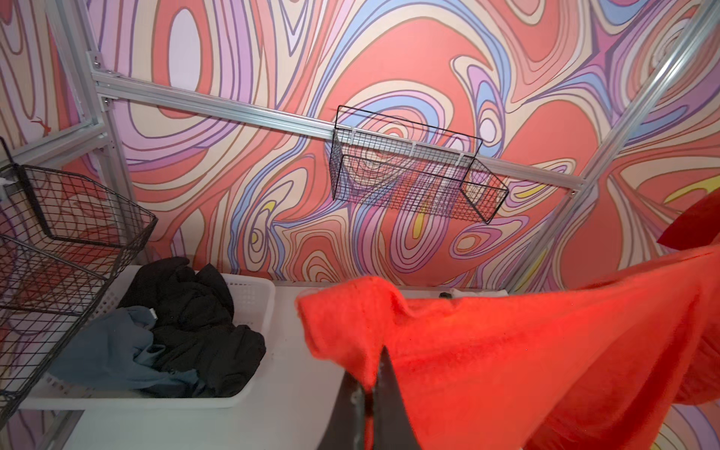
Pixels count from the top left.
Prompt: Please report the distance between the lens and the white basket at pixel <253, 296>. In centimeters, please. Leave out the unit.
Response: 62.9

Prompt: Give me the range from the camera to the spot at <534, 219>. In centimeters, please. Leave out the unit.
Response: 84.7

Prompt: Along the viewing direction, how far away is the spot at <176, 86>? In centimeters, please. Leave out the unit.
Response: 49.7

